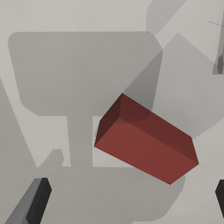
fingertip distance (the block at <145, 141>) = 0.9in.
